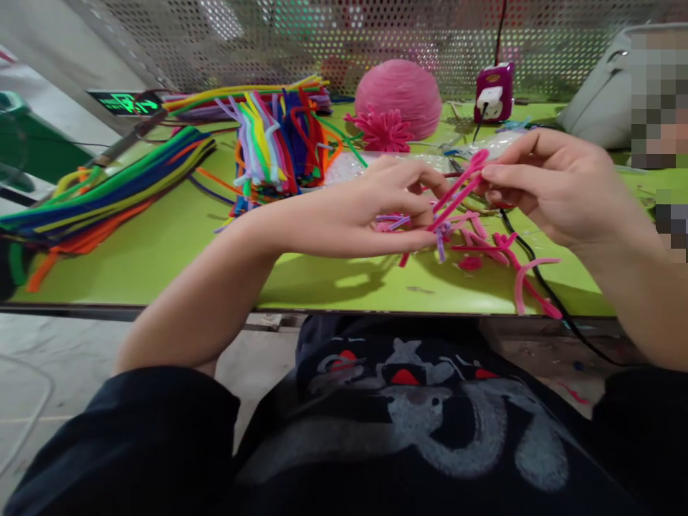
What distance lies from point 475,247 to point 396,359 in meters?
0.20

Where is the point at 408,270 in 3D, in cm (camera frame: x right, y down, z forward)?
(7.4, 1.9, 24.7)

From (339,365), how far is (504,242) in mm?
280

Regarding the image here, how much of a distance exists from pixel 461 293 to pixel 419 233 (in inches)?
4.80

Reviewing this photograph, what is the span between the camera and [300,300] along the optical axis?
25.9 centimetres

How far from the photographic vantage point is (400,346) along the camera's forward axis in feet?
0.94

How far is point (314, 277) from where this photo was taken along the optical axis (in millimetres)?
268

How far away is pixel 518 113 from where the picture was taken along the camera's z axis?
0.40m

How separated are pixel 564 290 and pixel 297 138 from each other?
44.5cm

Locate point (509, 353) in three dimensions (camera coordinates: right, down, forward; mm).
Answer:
(691, 534, 814)

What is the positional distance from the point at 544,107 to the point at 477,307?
60.3 centimetres

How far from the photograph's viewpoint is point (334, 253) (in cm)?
14.7

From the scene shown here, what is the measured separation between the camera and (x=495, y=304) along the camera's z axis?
0.666ft

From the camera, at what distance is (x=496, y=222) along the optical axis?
10.46 inches

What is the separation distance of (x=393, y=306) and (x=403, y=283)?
34mm

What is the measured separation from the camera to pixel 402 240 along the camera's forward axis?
145mm

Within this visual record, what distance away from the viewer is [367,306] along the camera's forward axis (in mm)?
235

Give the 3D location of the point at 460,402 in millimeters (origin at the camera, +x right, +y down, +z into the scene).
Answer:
(95, 157, 166)
